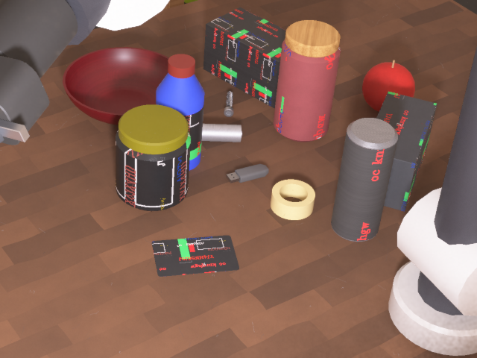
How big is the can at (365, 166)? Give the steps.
Real size ≈ 13.9 cm
Endpoints: (352, 241), (375, 118)
Size in the image = sqrt((375 - 352)^2 + (241 - 118)^2) = 125 px
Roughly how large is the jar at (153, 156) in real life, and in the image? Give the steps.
Real size ≈ 11.6 cm
Endpoints: (153, 104), (153, 210)
Size in the image = 210 - 104 = 106 px
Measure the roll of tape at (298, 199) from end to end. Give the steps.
Real size ≈ 4.8 cm
Endpoints: (271, 196), (314, 202)
Size in the image = sqrt((314 - 271)^2 + (202 - 196)^2) = 43 px
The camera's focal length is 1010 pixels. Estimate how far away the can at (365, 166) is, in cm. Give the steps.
Distance from the camera = focal length * real size / size in the image = 1010 * 13.9 / 125 = 112.3 cm
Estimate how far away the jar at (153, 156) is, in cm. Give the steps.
Distance from the camera = focal length * real size / size in the image = 1010 * 11.6 / 106 = 110.5 cm
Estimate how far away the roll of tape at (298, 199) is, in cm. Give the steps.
Distance from the camera = focal length * real size / size in the image = 1010 * 4.8 / 43 = 112.7 cm
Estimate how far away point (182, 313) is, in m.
1.00
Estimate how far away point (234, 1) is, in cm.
150.2
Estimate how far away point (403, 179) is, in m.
1.12
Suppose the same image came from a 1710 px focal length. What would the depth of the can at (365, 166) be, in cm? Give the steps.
Distance from the camera = focal length * real size / size in the image = 1710 * 13.9 / 125 = 190.2 cm
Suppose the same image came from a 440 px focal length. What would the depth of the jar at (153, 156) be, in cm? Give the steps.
Distance from the camera = focal length * real size / size in the image = 440 * 11.6 / 106 = 48.2 cm
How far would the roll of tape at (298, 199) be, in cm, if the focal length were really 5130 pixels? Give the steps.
Distance from the camera = focal length * real size / size in the image = 5130 * 4.8 / 43 = 572.7 cm
